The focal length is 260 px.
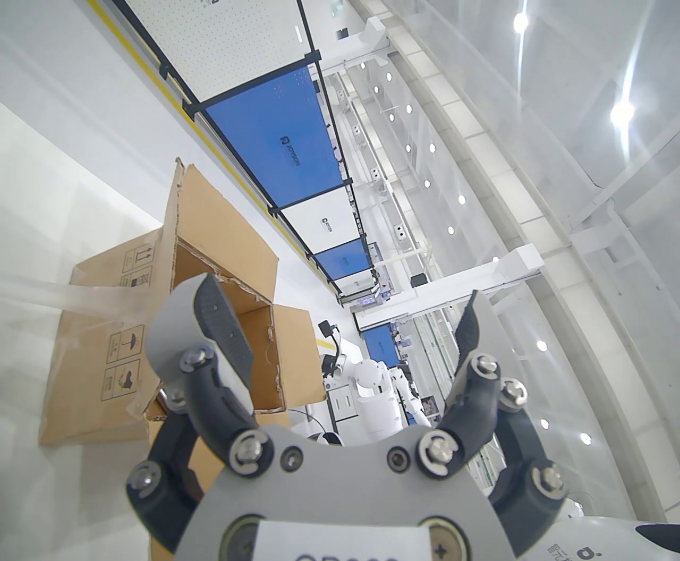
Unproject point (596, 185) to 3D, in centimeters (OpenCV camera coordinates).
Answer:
(349.6, -131.6, 326.2)

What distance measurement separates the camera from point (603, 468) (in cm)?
367.4

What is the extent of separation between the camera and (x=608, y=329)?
11.893 ft

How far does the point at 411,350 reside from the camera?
649.5 centimetres

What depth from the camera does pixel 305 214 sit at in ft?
11.113

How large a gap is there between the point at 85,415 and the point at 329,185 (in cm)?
314.7

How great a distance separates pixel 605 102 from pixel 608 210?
4.573 ft

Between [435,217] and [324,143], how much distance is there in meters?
4.473

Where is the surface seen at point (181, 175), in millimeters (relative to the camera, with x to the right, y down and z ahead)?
(-168, -108, 253)

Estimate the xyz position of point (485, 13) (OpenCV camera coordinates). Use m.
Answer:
(2.289, -4.353, 3.703)

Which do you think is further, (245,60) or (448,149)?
(448,149)

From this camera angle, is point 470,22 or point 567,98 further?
point 470,22

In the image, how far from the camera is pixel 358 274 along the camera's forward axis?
17.200 ft

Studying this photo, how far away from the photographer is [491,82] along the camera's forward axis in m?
4.248

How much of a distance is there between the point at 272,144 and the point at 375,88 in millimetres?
5830

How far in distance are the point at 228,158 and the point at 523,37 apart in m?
4.527

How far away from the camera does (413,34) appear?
5.492 metres

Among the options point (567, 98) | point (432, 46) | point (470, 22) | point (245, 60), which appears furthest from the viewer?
point (432, 46)

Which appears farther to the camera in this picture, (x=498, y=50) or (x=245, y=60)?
(x=498, y=50)

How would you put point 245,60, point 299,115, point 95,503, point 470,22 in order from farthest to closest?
point 470,22 → point 299,115 → point 245,60 → point 95,503

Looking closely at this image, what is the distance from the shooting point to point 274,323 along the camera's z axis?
0.574 meters

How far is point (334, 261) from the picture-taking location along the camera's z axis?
4.547 meters

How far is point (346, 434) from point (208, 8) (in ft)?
13.085
